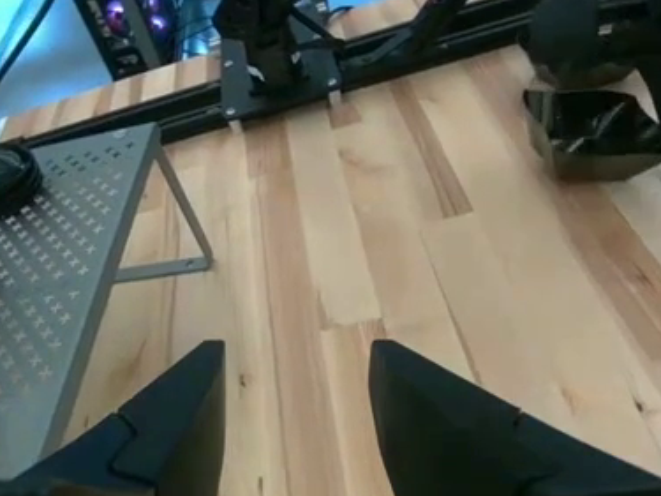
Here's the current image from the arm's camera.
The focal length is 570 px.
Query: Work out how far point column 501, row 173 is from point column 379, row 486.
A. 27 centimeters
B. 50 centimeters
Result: A.
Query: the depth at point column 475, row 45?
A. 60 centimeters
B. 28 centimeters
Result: A.
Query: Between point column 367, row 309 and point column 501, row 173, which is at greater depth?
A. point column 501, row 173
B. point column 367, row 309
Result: A.
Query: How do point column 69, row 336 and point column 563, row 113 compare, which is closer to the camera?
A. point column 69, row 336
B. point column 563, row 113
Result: A.
